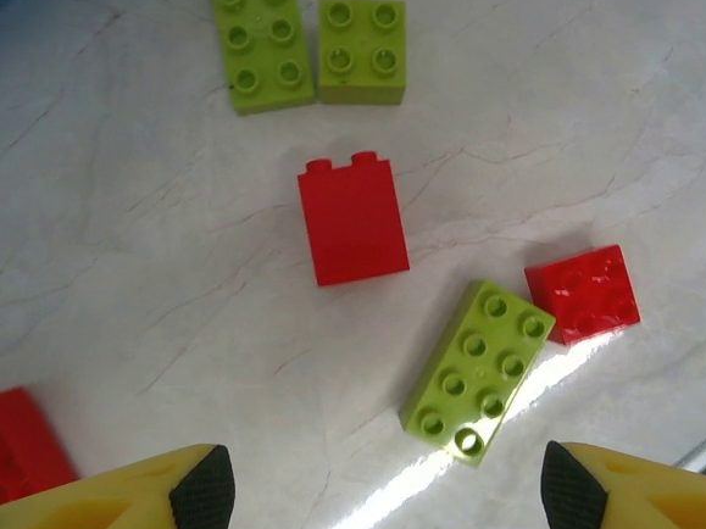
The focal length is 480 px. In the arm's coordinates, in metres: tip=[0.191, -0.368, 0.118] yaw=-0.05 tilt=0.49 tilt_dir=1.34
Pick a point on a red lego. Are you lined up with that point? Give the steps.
Red lego: at (33, 462)
Going straight down, the gripper lands at: (361, 382)
Offset right in the image ≈ -0.116 m
Offset up in the image ≈ -0.023 m
Image right, in the arm's axes = (cos(yaw), sin(yaw)) = (cos(-0.05), sin(-0.05)) = (0.999, -0.050)
Image up, in the arm's axes = (-sin(yaw), cos(yaw)) = (0.050, 0.999)
Move = offset right * image right + offset up * image up = -0.116 * (0.999, -0.050) + (-0.023) * (0.050, 0.999) = (-0.117, -0.017) m
New position = tip + move = (0.191, -0.368) + (-0.117, -0.017) = (0.074, -0.385) m
Distance to move = sqrt((-0.117)^2 + (-0.017)^2) = 0.118 m
Lined up (within 0.02 m)? 0.118 >= 0.02, so no
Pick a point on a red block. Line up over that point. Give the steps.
Red block: at (350, 204)
Going straight down, the gripper lands at: (361, 382)
Offset right in the image ≈ -0.005 m
Offset up in the image ≈ 0.065 m
Image right, in the arm's axes = (cos(yaw), sin(yaw)) = (cos(-0.05), sin(-0.05)) = (0.999, -0.050)
Image up, in the arm's axes = (-sin(yaw), cos(yaw)) = (0.050, 0.999)
Move = offset right * image right + offset up * image up = -0.005 * (0.999, -0.050) + 0.065 * (0.050, 0.999) = (-0.002, 0.065) m
New position = tip + move = (0.191, -0.368) + (-0.002, 0.065) = (0.189, -0.303) m
Distance to move = sqrt((-0.002)^2 + 0.065^2) = 0.065 m
Lined up already (within 0.02 m)? 0.065 >= 0.02, so no
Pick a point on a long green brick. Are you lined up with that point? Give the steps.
Long green brick: at (259, 24)
Going straight down, the gripper lands at: (361, 382)
Offset right in the image ≈ -0.039 m
Offset up in the image ≈ 0.136 m
Image right, in the arm's axes = (cos(yaw), sin(yaw)) = (cos(-0.05), sin(-0.05)) = (0.999, -0.050)
Image up, in the arm's axes = (-sin(yaw), cos(yaw)) = (0.050, 0.999)
Move = offset right * image right + offset up * image up = -0.039 * (0.999, -0.050) + 0.136 * (0.050, 0.999) = (-0.032, 0.138) m
New position = tip + move = (0.191, -0.368) + (-0.032, 0.138) = (0.159, -0.230) m
Distance to move = sqrt((-0.032)^2 + 0.138^2) = 0.142 m
Lined up (within 0.02 m)? 0.142 >= 0.02, so no
